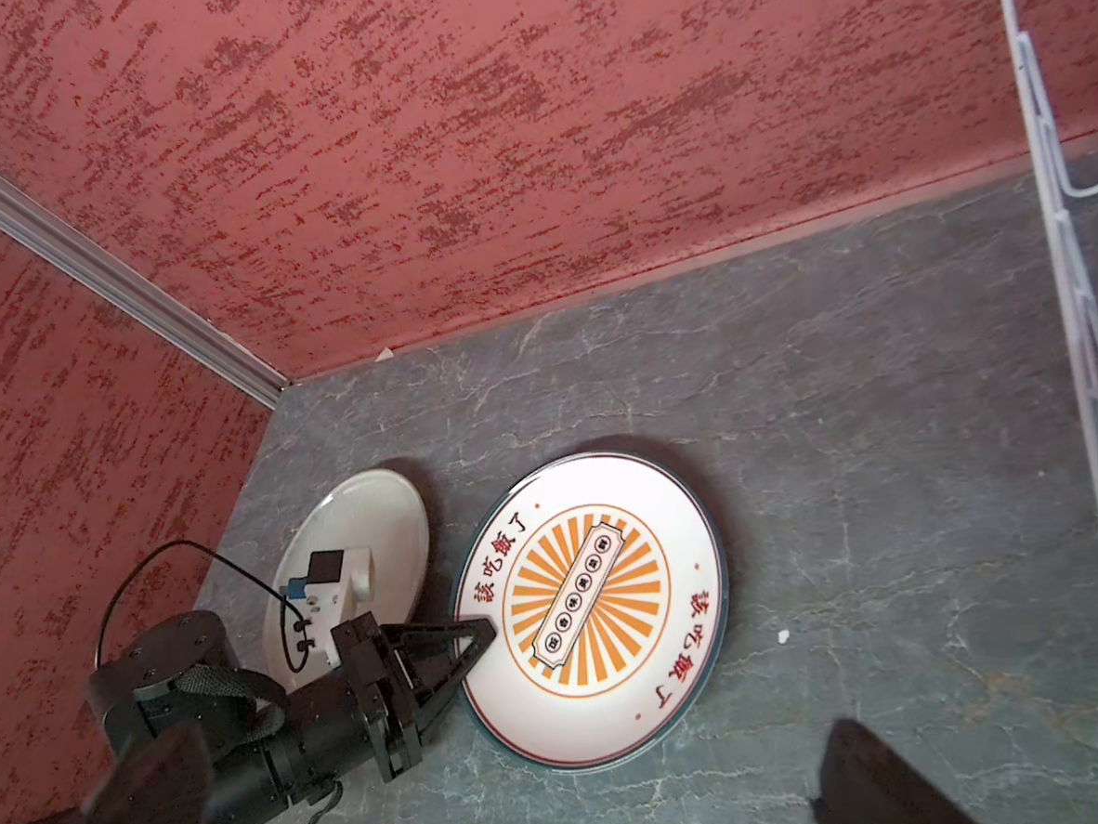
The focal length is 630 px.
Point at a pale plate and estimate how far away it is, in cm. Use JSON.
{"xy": [585, 713], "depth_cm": 38.8}
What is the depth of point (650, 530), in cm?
42.1
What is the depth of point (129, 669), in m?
0.34
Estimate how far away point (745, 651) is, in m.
0.36
